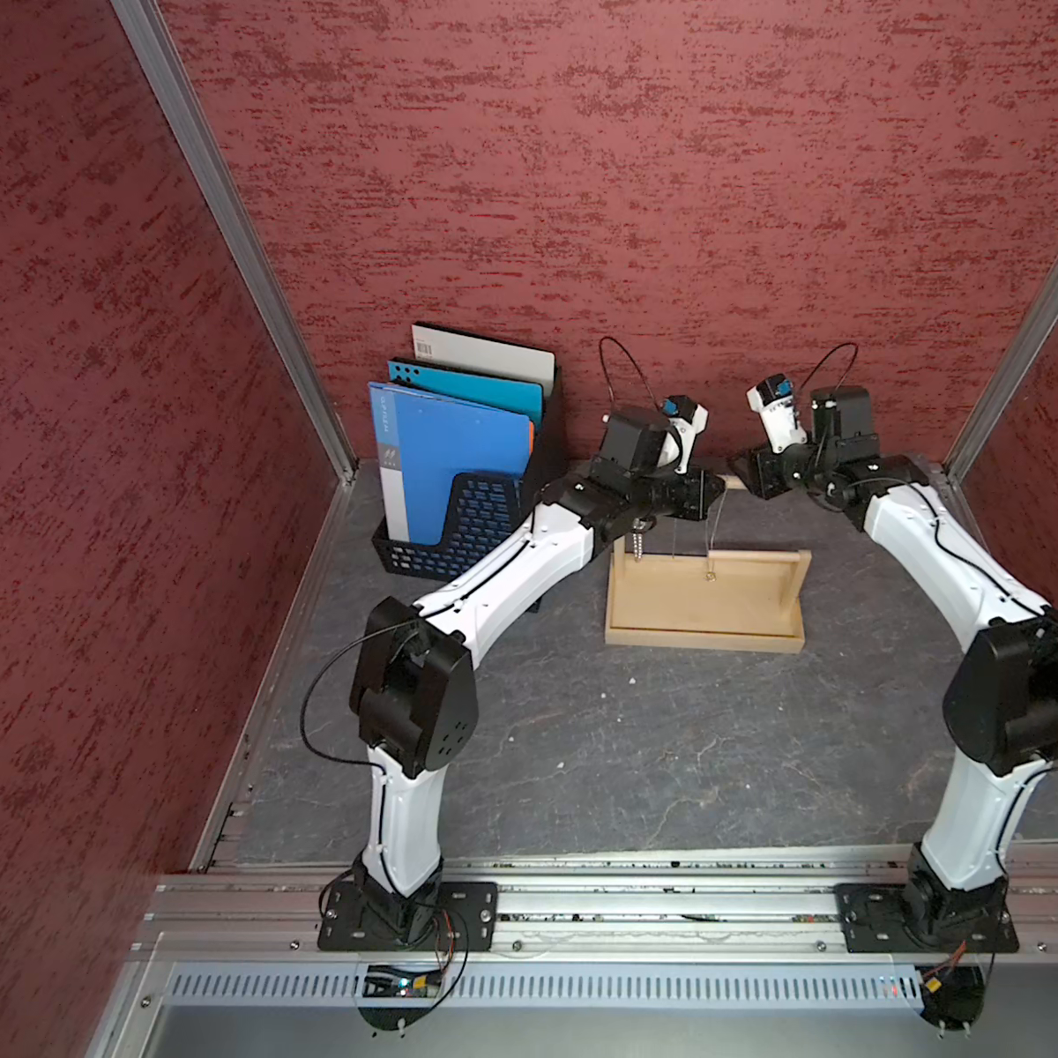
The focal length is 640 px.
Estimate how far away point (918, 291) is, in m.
0.988
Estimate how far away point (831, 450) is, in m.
0.700
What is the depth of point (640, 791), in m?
0.853
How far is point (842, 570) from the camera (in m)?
1.090
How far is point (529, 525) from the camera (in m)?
0.606
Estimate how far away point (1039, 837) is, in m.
0.823
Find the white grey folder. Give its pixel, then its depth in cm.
(480, 356), 99.7 cm
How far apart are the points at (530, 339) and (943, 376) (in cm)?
71.8
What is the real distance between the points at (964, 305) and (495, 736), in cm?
97.2
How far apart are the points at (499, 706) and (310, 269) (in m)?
0.711
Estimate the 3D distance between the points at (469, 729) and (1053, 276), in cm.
103.0
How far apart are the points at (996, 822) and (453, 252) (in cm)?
95.9
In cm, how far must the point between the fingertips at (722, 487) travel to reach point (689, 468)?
10.8
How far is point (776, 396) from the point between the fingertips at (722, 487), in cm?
13.7
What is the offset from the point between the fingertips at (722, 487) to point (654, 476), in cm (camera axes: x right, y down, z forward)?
-9.5, -0.6, -11.1
